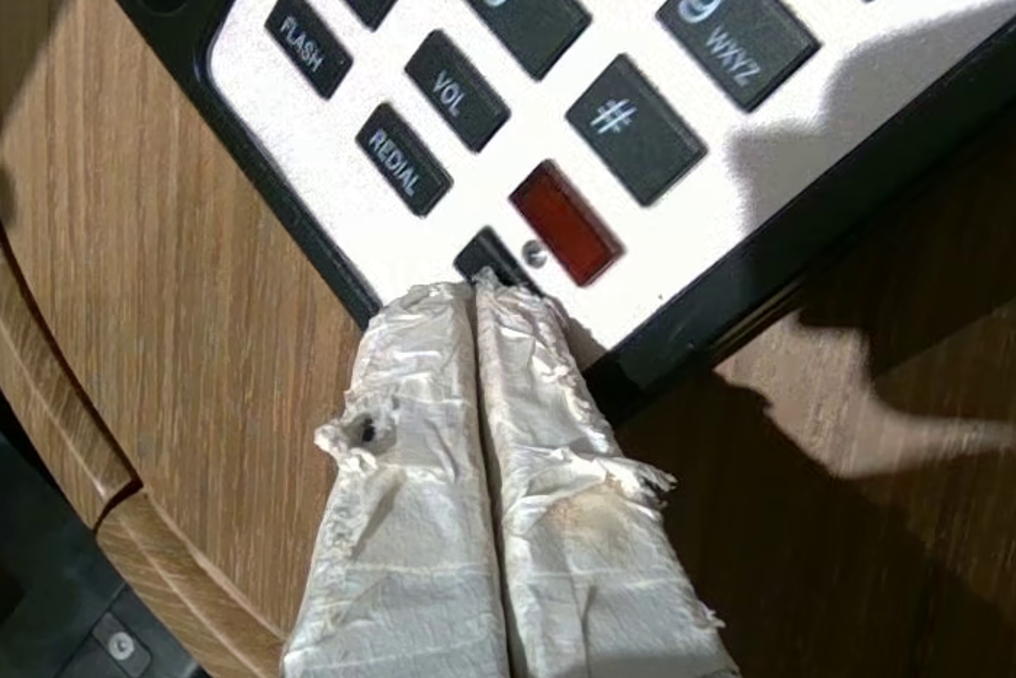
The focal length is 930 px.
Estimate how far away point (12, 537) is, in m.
0.431
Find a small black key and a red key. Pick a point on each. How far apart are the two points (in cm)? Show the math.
Small black key: at (488, 259), depth ≈ 12.4 cm
Red key: at (566, 224), depth ≈ 11.6 cm
Difference across the image ≈ 0.9 cm
Depth difference = 12.4 - 11.6 = 0.8 cm
Distance = √(difference across the image² + depth difference²) = √(0.9² + 0.8²) = 1.2 cm
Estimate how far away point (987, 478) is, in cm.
13.0
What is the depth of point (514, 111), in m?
0.117
